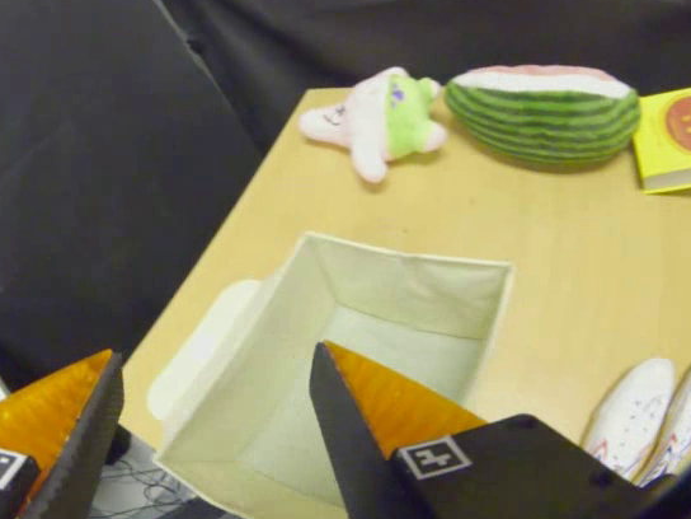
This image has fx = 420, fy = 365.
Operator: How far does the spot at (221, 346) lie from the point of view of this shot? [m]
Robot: That's 0.497 metres.
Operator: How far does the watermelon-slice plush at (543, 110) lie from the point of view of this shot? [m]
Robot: That's 0.464 metres.
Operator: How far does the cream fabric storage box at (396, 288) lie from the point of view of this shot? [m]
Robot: That's 0.394 metres.
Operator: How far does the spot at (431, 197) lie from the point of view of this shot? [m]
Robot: That's 0.592 metres.
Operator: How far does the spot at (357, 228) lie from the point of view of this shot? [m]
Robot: That's 0.586 metres.
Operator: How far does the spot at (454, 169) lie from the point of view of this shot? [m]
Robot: That's 0.615 metres.
